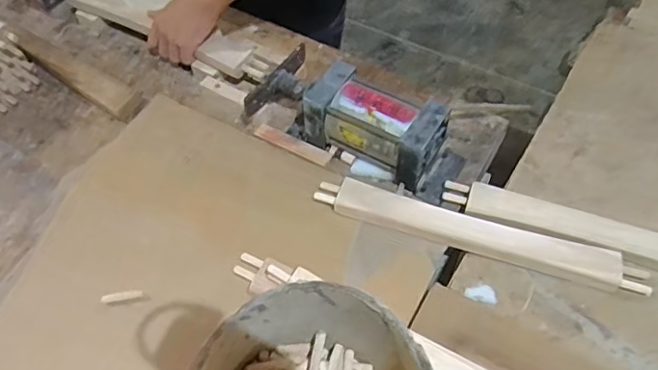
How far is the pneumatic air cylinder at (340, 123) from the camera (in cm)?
80.9
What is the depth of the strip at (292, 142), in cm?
83.8
